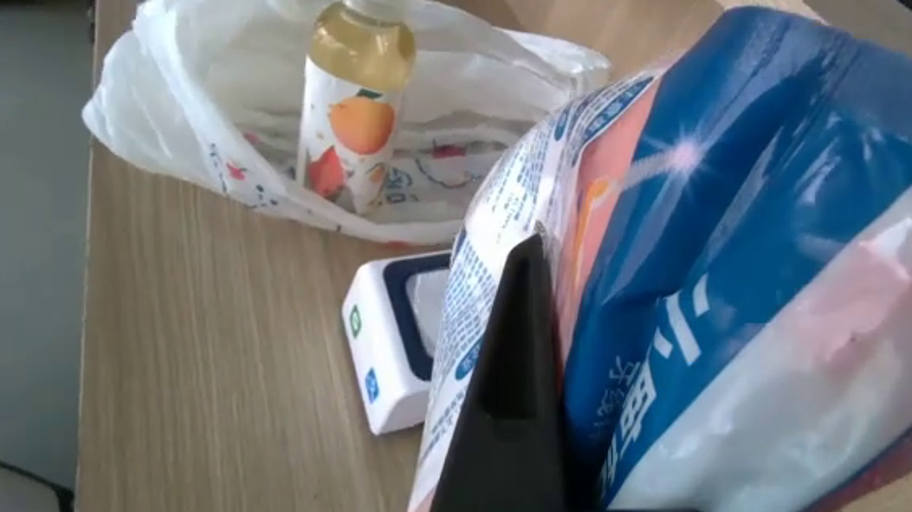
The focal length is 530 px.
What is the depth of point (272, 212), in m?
0.377
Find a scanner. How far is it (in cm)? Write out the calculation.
Pixel: (396, 336)
Edge pixels: (371, 431), (400, 257)
Apparent size = √((400 − 371)² + (431 − 257)²) = 176 px
Physical size ≈ 10.7 cm
Depth = focal length × physical size / apparent size = 530 × 10.7 / 176 = 32.2 cm
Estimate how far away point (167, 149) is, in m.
0.341
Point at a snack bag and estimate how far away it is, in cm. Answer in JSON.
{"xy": [760, 291], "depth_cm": 5.2}
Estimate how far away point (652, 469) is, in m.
0.061
